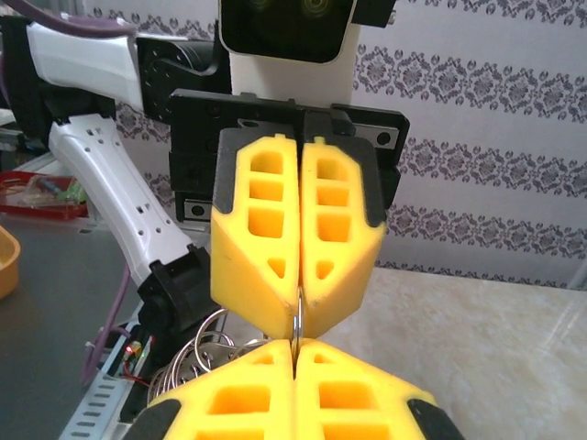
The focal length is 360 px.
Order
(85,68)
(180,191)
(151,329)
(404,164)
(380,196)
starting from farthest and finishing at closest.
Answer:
(404,164) > (151,329) > (85,68) > (180,191) > (380,196)

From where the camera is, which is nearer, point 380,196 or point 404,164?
point 380,196

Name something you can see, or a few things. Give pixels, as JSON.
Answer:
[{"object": "keyring", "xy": [296, 321]}]

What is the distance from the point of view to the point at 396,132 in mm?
159

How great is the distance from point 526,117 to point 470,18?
0.20 metres

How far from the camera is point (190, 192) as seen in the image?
15.9cm

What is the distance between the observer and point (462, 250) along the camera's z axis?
747 mm

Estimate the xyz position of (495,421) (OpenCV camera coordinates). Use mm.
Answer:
(246, 240, 434)

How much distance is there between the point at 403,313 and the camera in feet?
1.92

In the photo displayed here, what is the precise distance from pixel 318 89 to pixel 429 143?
54.6 cm

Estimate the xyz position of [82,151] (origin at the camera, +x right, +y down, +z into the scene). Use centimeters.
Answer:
(-21.4, -7.3, 36.2)

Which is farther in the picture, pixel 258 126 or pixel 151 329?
pixel 151 329

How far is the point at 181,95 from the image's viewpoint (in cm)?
13.4

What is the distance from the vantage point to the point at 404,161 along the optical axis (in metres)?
0.66

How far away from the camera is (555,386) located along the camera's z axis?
0.49 meters

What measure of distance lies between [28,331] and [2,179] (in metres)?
0.48

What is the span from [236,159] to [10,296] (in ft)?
1.85

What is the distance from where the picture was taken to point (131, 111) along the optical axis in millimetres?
630
